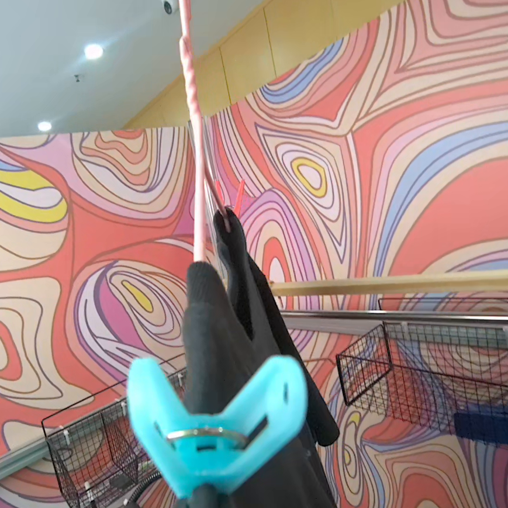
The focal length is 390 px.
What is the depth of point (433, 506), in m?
0.777
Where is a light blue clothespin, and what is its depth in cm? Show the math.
Location: (244, 445)
Opposite edges: (133, 429), (302, 425)
Apparent size = √((302 − 133)² + (429 − 425)²) = 169 px
Physical size ≈ 3.6 cm
Depth = focal length × physical size / apparent size = 390 × 3.6 / 169 = 8.3 cm
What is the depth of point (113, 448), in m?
0.860
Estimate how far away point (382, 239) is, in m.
0.725
